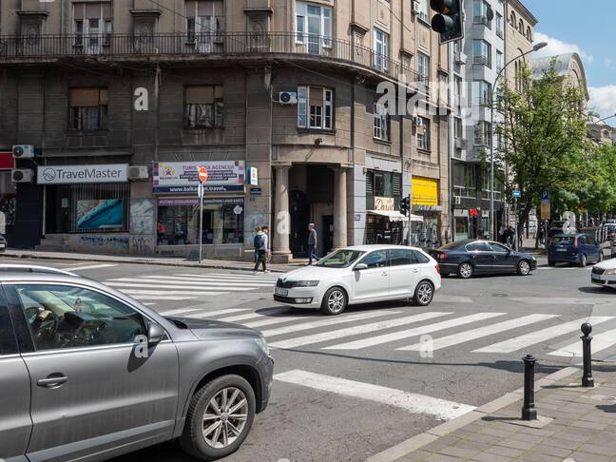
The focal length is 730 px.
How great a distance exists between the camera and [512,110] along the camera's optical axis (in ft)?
142

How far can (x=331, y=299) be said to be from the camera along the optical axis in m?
15.6

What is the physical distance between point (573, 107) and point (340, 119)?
759 inches

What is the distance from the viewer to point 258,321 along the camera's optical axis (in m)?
14.7

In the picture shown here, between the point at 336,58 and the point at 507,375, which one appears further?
the point at 336,58

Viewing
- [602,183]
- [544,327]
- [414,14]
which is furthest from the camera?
[602,183]

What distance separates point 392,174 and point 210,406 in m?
30.4

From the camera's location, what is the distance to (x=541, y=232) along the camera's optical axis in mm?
50737

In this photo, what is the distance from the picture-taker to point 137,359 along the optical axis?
5722 millimetres

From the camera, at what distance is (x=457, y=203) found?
47031 millimetres

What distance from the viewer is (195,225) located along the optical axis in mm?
31552

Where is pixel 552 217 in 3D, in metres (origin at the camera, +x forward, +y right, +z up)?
(50.77, 17.65, 0.87)

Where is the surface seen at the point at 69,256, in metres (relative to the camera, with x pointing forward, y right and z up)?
(30.50, -9.09, -0.86)

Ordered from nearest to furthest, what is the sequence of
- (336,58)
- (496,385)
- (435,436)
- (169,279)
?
(435,436) → (496,385) → (169,279) → (336,58)

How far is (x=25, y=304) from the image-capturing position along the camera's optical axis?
5264 millimetres

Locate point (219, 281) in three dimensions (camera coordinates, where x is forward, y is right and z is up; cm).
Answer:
(2264, -255, -145)

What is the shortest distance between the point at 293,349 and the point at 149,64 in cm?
2264

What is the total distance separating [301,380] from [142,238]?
23724 millimetres

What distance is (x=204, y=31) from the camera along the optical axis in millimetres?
31353

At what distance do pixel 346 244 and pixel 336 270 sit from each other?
16981mm

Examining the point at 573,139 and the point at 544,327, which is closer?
the point at 544,327

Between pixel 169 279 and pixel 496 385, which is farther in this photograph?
pixel 169 279

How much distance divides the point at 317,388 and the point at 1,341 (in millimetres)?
4490
